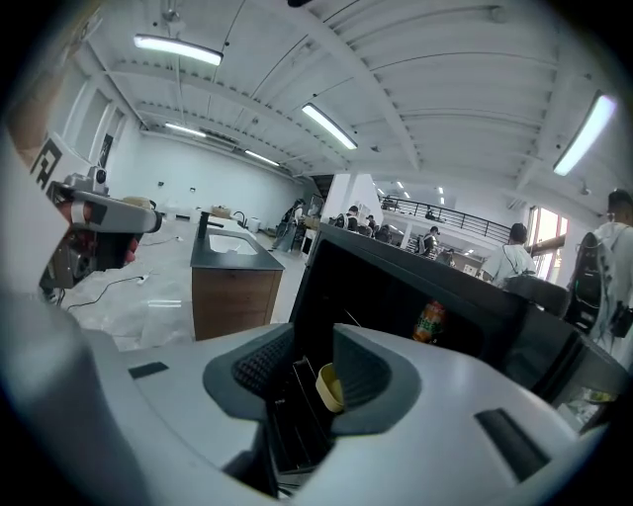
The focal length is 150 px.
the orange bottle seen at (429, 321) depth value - 0.9 feet
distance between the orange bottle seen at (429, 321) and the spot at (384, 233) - 12.0 feet
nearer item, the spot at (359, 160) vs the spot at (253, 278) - The spot at (253, 278)
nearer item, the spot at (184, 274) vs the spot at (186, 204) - The spot at (184, 274)
